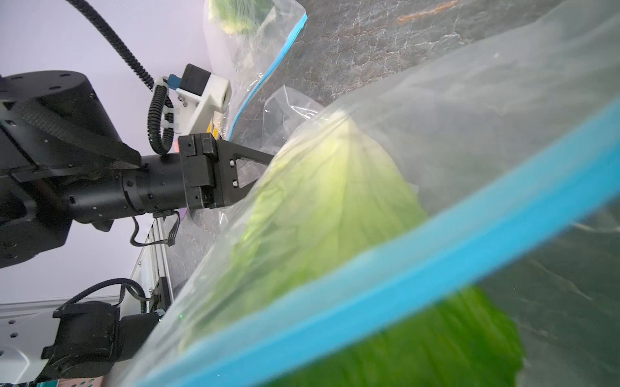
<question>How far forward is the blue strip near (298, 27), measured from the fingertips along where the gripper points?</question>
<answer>Approx. 9.1 in</answer>
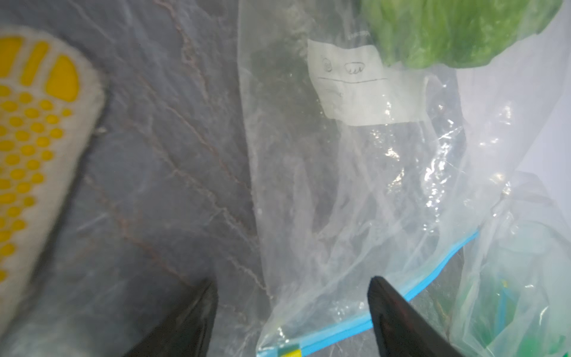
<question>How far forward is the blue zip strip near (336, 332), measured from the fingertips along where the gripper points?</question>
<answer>Approx. 0.7 in</answer>
